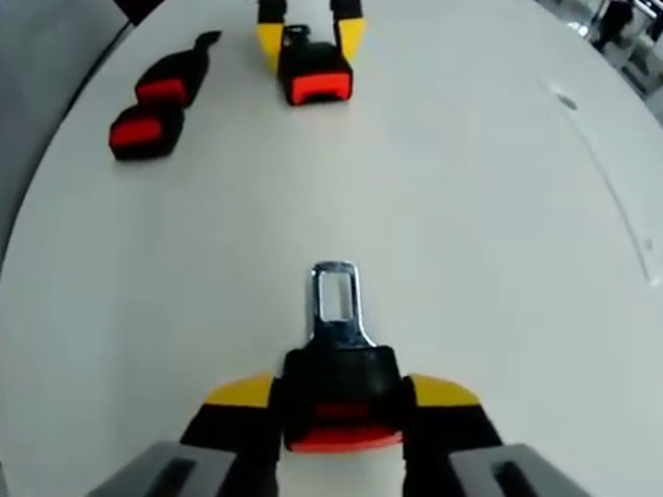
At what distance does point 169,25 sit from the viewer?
0.299 metres

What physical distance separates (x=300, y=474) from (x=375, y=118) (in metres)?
0.234

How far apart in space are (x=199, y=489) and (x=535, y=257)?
21.4 cm

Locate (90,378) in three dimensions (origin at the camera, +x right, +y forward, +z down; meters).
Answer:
(-0.138, 0.121, 0.075)

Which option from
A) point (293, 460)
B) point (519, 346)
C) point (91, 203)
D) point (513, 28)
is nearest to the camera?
point (293, 460)

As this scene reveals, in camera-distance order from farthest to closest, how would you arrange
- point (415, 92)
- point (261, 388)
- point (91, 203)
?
point (415, 92) > point (91, 203) > point (261, 388)

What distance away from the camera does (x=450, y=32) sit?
0.319 metres

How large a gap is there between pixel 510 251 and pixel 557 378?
90mm

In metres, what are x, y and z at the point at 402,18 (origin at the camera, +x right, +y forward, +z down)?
(0.099, 0.323, -0.318)

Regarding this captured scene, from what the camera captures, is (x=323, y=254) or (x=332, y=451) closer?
(x=332, y=451)

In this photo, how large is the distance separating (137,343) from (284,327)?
0.083 m

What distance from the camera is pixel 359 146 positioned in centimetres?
20.0

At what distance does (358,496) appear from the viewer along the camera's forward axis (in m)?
0.111

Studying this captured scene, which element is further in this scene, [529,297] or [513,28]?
[513,28]

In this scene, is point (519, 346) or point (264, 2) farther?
point (264, 2)

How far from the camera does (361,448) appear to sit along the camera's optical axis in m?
0.112

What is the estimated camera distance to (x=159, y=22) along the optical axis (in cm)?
30.8

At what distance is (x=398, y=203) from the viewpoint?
0.182m

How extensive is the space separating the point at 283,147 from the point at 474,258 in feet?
0.468

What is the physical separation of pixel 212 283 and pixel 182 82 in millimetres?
156

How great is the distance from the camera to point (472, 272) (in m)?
0.165

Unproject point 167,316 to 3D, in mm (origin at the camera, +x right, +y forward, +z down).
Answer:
(-87, 142, 36)

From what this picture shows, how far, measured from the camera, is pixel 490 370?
0.461ft
